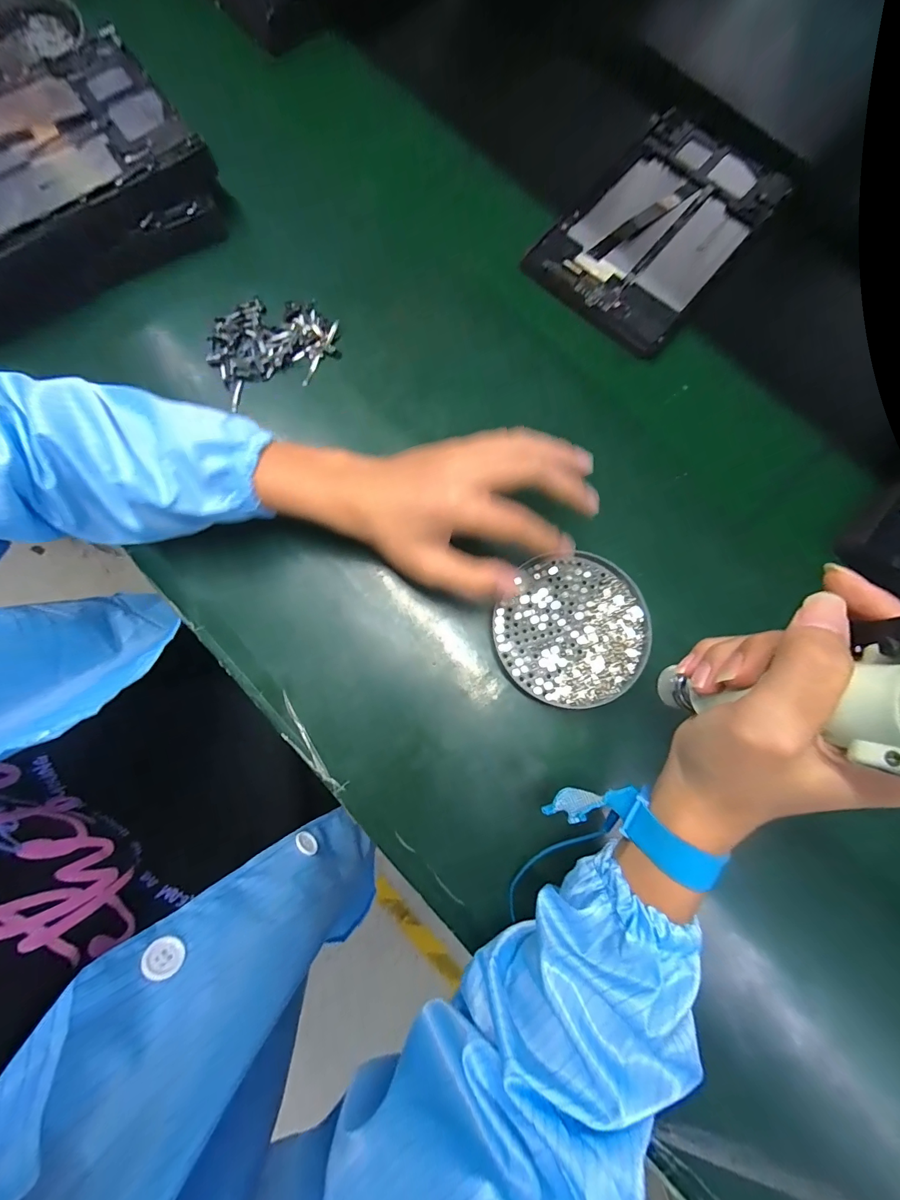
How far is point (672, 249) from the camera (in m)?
0.381
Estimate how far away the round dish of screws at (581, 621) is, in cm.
30.3
